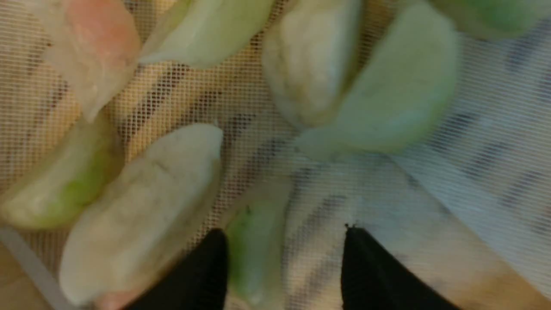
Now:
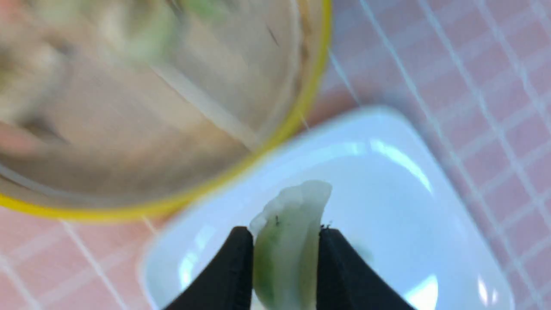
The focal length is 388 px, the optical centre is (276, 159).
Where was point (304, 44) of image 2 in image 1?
out of view
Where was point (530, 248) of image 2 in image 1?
out of view
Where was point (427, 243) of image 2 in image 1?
out of view
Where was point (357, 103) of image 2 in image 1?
out of view
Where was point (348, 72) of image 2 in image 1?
out of view
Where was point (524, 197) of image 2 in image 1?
out of view
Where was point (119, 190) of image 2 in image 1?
out of view
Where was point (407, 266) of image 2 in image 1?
out of view
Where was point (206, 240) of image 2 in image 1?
out of view
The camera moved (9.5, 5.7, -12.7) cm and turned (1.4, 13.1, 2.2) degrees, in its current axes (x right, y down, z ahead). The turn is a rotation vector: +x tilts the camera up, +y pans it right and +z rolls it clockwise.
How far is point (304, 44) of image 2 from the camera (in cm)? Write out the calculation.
In image 1: out of view, so can't triangulate
Depth by eye ≈ 27.6 cm
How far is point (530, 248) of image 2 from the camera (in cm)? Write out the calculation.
In image 1: out of view, so can't triangulate
Depth by eye ≈ 34.6 cm
